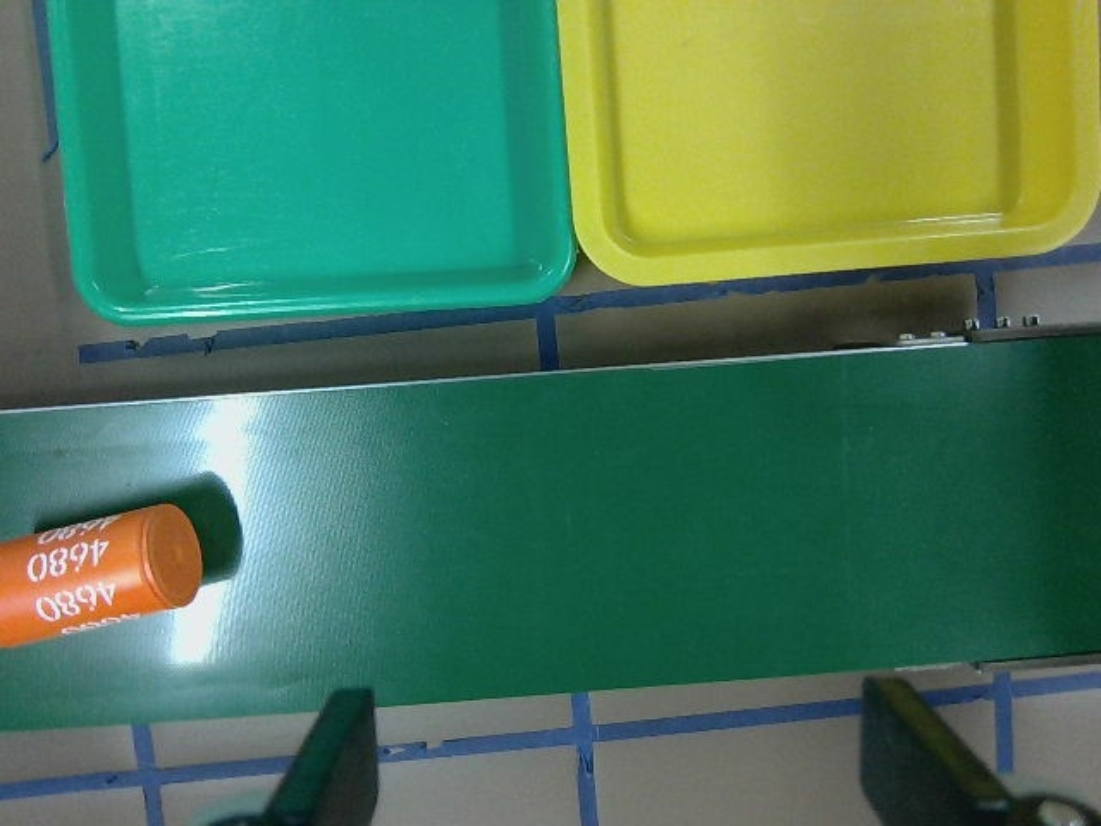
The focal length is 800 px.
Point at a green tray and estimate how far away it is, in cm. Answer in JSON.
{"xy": [272, 159], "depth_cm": 41.4}
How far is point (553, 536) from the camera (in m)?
0.365
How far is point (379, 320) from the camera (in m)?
0.424
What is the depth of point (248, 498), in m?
0.364
